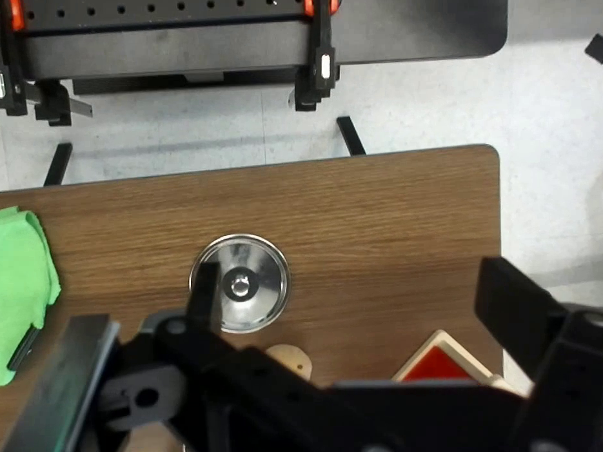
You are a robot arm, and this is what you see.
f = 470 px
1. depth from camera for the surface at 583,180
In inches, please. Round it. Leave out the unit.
49
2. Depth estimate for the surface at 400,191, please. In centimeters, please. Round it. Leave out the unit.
47
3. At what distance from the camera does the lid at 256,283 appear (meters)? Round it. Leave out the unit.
0.46
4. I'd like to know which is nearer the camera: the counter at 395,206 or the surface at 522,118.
counter at 395,206
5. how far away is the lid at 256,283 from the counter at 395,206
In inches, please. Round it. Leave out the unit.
6
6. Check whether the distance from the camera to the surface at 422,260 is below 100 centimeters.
Yes.
